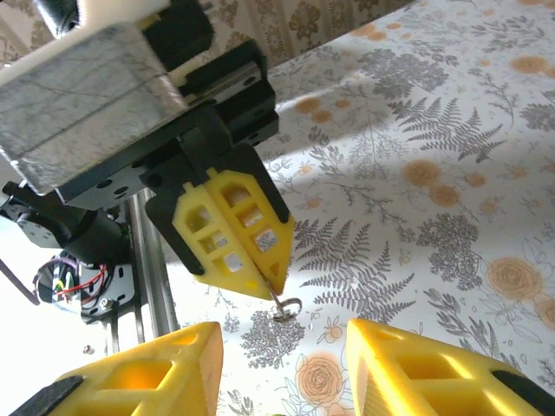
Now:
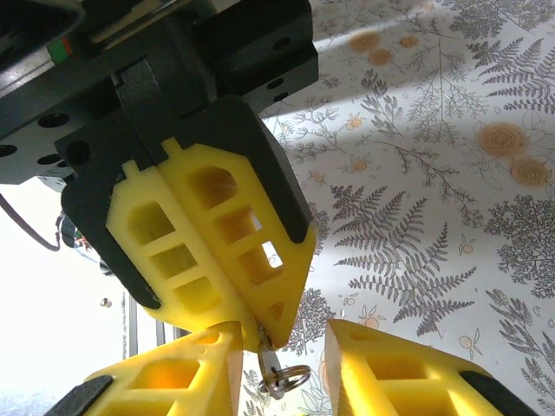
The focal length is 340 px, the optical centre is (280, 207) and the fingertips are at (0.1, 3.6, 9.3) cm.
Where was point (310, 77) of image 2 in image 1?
[273, 131]
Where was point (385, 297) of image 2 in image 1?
[345, 308]
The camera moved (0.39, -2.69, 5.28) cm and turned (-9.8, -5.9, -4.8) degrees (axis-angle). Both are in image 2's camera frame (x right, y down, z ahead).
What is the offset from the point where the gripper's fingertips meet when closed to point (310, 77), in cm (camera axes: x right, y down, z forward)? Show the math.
Same point in image 1: (273, 131)
Lens distortion: small
Corrected for the turn = (273, 131) rotated by (9.8, 5.9, 4.8) degrees = (318, 68)
Disparity in y = 68 - 77 = -9 px, too small to triangulate
Estimated depth ≈ 12.4 cm
Right of the camera = (x - centre x) × depth / focal length = (310 - 280) × 12.4 / 340 = 1.1 cm
Down from the camera = (y - centre y) × depth / focal length = (77 - 207) × 12.4 / 340 = -4.7 cm
Offset = (right, down, depth) - fingertips = (1.1, -4.7, 12.4) - (0.1, 3.6, 9.3) = (1.0, -8.3, 3.1) cm
Would closing now pinch that exact spot? no
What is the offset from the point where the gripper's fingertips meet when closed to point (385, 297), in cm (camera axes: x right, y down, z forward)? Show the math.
Same point in image 1: (345, 308)
Lens distortion: small
Corrected for the turn = (345, 308) rotated by (9.8, 5.9, 4.8) degrees = (373, 255)
Disparity in y = 255 - 297 = -42 px
Pixels from centre = 255 - 207 = 48 px
Depth = (focal length × move down - pixels from centre × move ahead) / disparity = (340 × (-2.69) - 48 × 5.28) / (-42) = (-914.6 - 253.44) / (-42) = -1168.04 / (-42) = 27.8 cm
Right of the camera = (x - centre x) × depth / focal length = (385 - 280) × 27.8 / 340 = 8.6 cm
Down from the camera = (y - centre y) × depth / focal length = (297 - 207) × 27.8 / 340 = 7.4 cm
Offset = (right, down, depth) - fingertips = (8.6, 7.4, 27.8) - (0.1, 3.6, 9.3) = (8.5, 3.8, 18.5) cm
Would closing now pinch that exact spot? no
